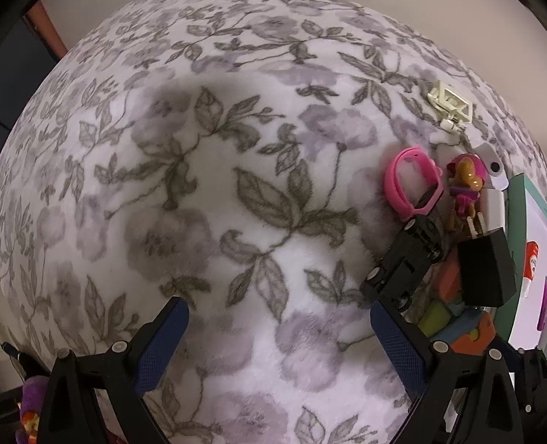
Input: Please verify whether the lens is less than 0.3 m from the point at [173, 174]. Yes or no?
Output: yes
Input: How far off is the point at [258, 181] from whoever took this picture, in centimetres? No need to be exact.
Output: approximately 16 cm
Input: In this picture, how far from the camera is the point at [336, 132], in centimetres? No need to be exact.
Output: approximately 17 cm
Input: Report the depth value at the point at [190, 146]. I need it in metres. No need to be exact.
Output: approximately 0.16 m
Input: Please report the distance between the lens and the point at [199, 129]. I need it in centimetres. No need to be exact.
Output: approximately 17 cm
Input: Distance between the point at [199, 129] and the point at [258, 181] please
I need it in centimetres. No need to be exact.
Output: approximately 7 cm
